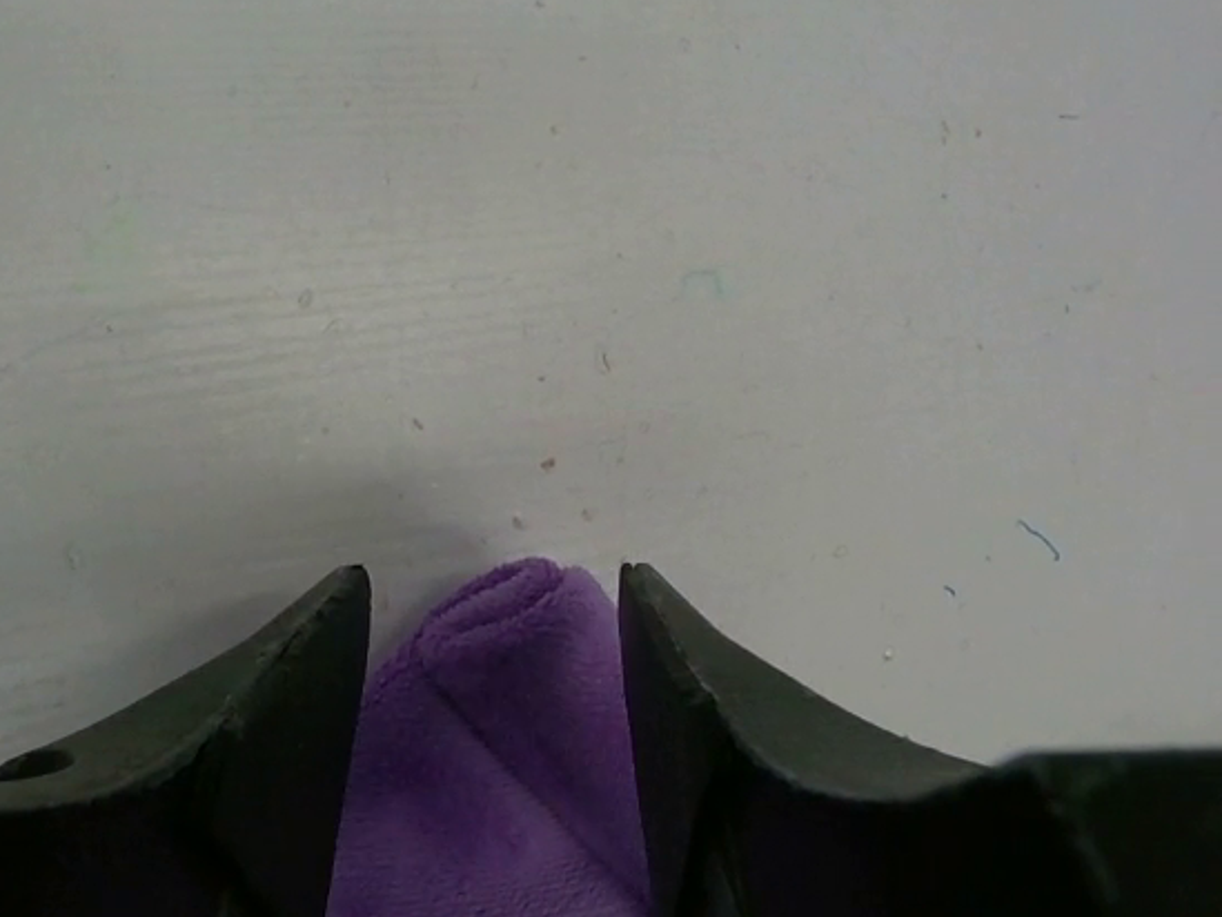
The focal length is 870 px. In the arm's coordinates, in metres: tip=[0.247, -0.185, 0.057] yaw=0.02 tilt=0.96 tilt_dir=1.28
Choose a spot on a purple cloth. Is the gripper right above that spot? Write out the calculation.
Purple cloth: pixel (493, 840)
Going straight down, the gripper lands at: (418, 555)
Gap right in the picture ≈ 0.015 m
Gap up in the picture ≈ -0.059 m
Picture right, in the arm's axes = (cos(yaw), sin(yaw)) = (cos(0.02), sin(0.02)) = (1.000, 0.020)
Picture up, in the arm's axes = (-sin(yaw), cos(yaw)) = (-0.020, 1.000)
Move = gap right × picture right + gap up × picture up = 0.015 × (1.000, 0.020) + (-0.059) × (-0.020, 1.000) = (0.016, -0.059) m
Goal = tip + move = (0.247, -0.185) + (0.016, -0.059) = (0.263, -0.244) m
Length of the move = √(0.016² + (-0.059)²) = 0.061 m
Lined up (within 0.02 m)? 0.061 ≥ 0.02, so no
